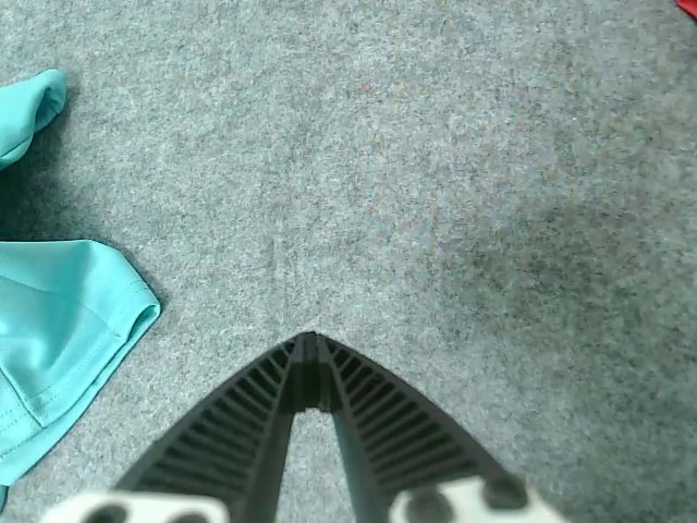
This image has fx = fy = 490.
How far back from the lens is the rumpled teal shirt at (54, 327) (mm)? Somewhere near 258 mm.
How far back from the lens is the surface at (68, 287) (mm)? Somewhere near 259 mm.
How far back from the lens is the surface at (443, 394) (mm)? Somewhere near 220 mm.
How far back from the lens is the surface at (295, 104) (mm)? Somewhere near 262 mm.
How far back from the lens is the surface at (304, 132) (mm)? Somewhere near 258 mm.
How far back from the lens is the surface at (243, 97) (mm)? Somewhere near 271 mm.
How far does the camera sit from the surface at (488, 288) (mm)? It's roughly 224 mm from the lens.
